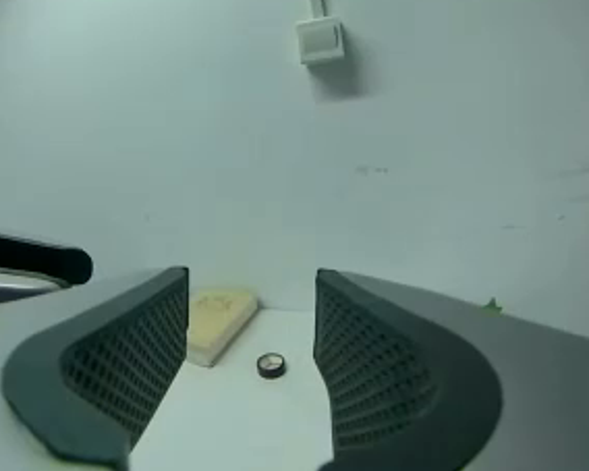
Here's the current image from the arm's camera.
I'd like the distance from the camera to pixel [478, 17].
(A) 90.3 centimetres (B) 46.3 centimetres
B
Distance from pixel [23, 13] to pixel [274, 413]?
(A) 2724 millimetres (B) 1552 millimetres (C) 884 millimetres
B
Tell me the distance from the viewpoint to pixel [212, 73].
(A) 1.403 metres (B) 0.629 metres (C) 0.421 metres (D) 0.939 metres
B
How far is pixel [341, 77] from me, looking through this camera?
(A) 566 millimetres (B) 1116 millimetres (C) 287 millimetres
A
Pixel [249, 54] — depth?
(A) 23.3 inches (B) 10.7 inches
A
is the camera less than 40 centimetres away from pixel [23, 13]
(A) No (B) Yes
A
